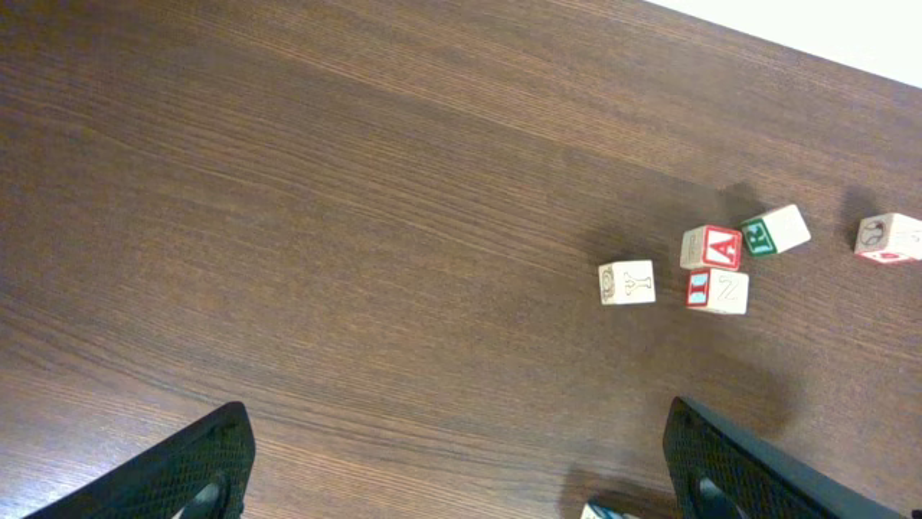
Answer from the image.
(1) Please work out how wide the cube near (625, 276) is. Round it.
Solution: My estimate is 4 centimetres.
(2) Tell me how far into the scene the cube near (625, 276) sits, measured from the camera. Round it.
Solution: 34 centimetres, roughly.
